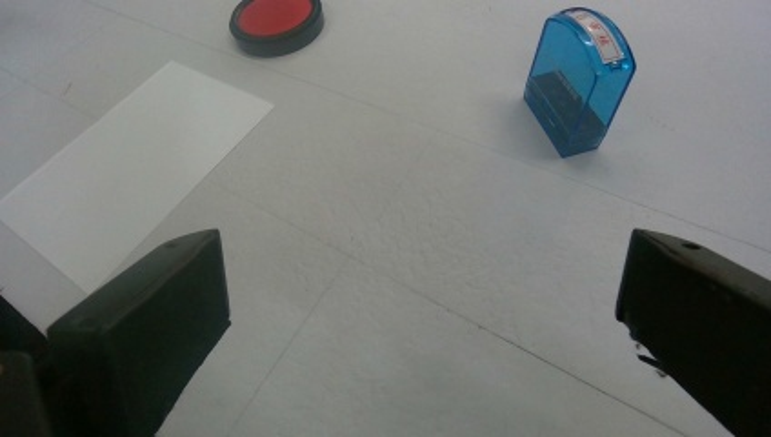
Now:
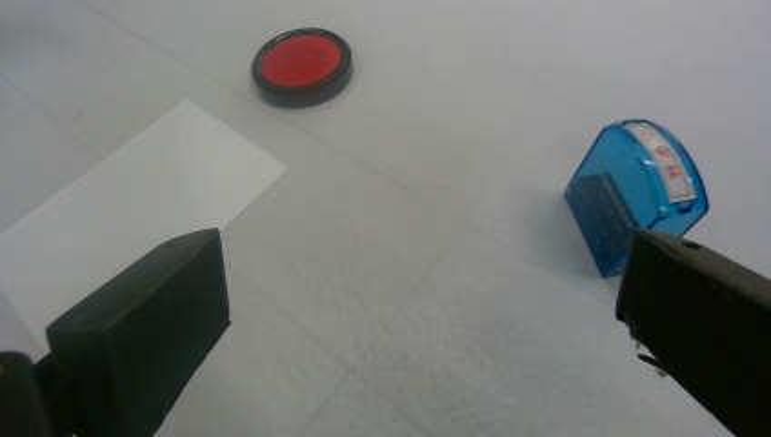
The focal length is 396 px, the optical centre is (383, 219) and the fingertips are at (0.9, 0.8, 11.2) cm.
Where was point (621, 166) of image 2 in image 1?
[564, 48]
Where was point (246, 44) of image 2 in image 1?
[222, 8]
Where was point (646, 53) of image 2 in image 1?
out of view
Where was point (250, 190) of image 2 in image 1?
[240, 127]
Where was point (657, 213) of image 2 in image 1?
[594, 78]
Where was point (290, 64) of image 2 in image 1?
[265, 16]
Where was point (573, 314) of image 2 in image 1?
[539, 188]
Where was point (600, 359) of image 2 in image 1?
[566, 220]
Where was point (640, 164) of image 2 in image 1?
[580, 42]
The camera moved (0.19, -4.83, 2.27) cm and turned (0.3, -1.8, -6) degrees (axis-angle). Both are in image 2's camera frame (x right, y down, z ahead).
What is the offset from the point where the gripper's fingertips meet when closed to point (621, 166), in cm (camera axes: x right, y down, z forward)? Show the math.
Match in image 1: (564, 48)
Lens distortion: small
With the camera's turn undone = (564, 48) rotated by (-0.3, 1.8, 6) degrees = (596, 69)
Parallax in y = 69 - 166 = -97 px
Pixels from centre = 69 - 219 = -150 px
Depth = (focal length * move down - pixels from centre * move ahead) / parallax = (396 * (-4.83) - (-150) * 2.27) / (-97) = (-1912.68 - (-340.5)) / (-97) = -1572.18 / (-97) = 16.2 cm
Right of the camera = (x - centre x) * depth / focal length = (621 - 383) * 16.2 / 396 = 9.7 cm
Down from the camera = (y - centre y) * depth / focal length = (166 - 219) * 16.2 / 396 = -2.2 cm
Offset = (right, down, depth) - fingertips = (9.7, -2.2, 16.2) - (0.9, 0.8, 11.2) = (8.8, -3.0, 5.0) cm
Between the fingers? no
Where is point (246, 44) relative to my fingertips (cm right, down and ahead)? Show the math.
Match in image 1: (222, 8)
Lens distortion: small
With the camera's turn undone = (222, 8) rotated by (-0.3, 1.8, 6) degrees = (259, -2)
Parallax in y = -2 - 44 = -46 px
Pixels from centre = -2 - 219 = -221 px
Depth = (focal length * move down - pixels from centre * move ahead) / parallax = (396 * (-4.83) - (-221) * 2.27) / (-46) = (-1912.68 - (-501.67)) / (-46) = -1411.01 / (-46) = 30.7 cm
Right of the camera = (x - centre x) * depth / focal length = (246 - 383) * 30.7 / 396 = -10.6 cm
Down from the camera = (y - centre y) * depth / focal length = (44 - 219) * 30.7 / 396 = -13.6 cm
Offset = (right, down, depth) - fingertips = (-10.6, -13.6, 30.7) - (0.9, 0.8, 11.2) = (-11.5, -14.4, 19.5) cm
Between the fingers? no
